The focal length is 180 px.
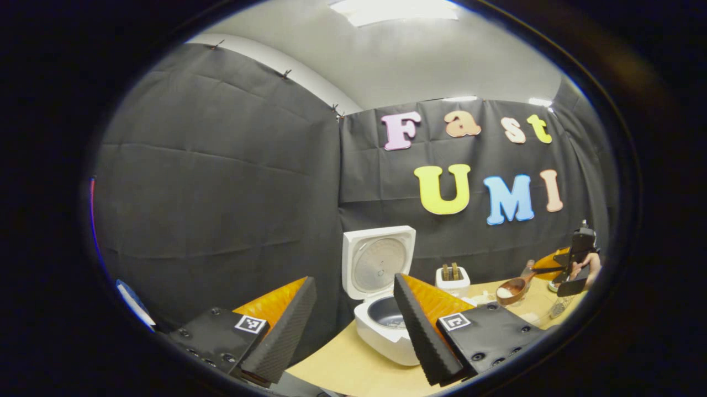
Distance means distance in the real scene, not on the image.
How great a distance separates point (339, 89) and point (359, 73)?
1.883 feet

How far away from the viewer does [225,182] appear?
1.816ft

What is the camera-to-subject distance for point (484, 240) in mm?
780

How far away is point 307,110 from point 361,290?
49.57 inches

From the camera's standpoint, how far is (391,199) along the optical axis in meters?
1.093

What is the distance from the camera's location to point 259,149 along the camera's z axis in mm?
714

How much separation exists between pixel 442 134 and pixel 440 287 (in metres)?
1.033

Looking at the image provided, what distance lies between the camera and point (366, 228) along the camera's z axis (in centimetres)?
112.5

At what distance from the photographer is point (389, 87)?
2.416 m

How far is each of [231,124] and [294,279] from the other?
3.015 ft

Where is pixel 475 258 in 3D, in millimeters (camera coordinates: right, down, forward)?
(697, 382, 783)

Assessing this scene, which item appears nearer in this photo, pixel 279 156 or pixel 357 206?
pixel 279 156

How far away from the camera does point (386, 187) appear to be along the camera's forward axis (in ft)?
3.694

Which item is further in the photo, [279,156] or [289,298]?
[279,156]

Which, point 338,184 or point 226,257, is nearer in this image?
point 226,257

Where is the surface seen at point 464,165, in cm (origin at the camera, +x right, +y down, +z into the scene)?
(67.1, -23.9, 90.0)

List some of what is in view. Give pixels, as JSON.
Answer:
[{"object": "table", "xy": [342, 369]}, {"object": "wooden spoon", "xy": [513, 287]}]

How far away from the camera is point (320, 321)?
0.863 meters
